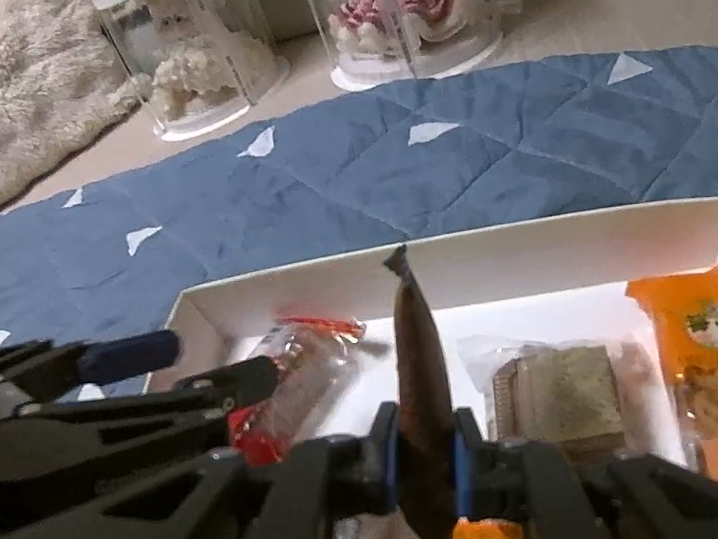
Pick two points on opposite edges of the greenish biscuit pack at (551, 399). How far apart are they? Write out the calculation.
Actual size ≈ 5.4 cm
Opposite edges: (489, 401), (617, 397)
Apparent size = √((617 - 489)² + (401 - 397)²) = 128 px
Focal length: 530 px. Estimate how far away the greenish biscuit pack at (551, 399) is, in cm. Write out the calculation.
Depth = focal length × actual size / apparent size = 530 × 5.4 / 128 = 22.4 cm
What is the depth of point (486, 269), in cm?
27.8
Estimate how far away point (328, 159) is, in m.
0.407
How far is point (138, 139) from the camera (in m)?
0.609
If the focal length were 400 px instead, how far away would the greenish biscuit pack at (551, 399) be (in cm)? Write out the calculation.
Depth = focal length × actual size / apparent size = 400 × 5.4 / 128 = 16.9 cm
